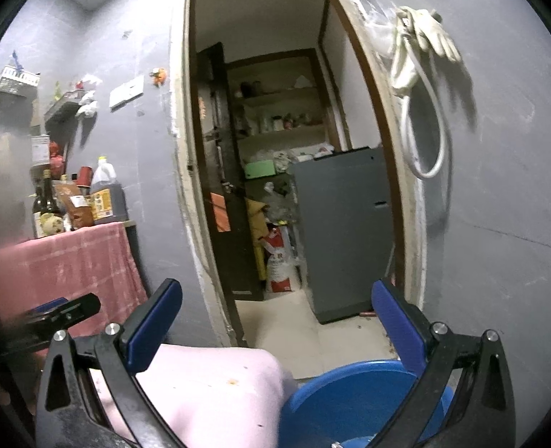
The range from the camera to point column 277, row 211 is 1665 mm.
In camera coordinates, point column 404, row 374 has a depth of 265 mm.
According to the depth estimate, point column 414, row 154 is 575 mm from the camera.
